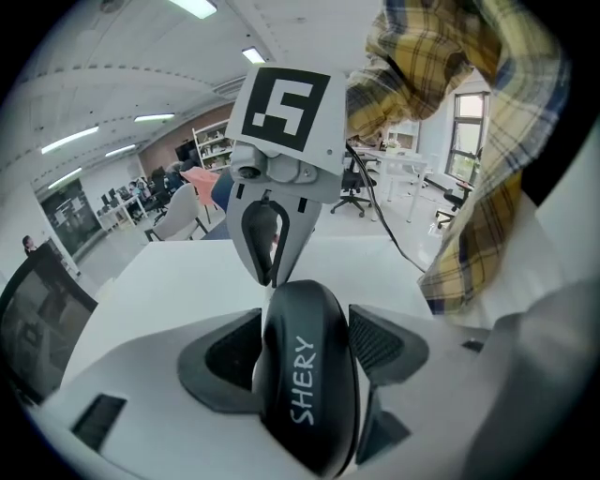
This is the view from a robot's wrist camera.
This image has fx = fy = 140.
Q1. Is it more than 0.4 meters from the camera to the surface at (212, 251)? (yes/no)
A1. No.

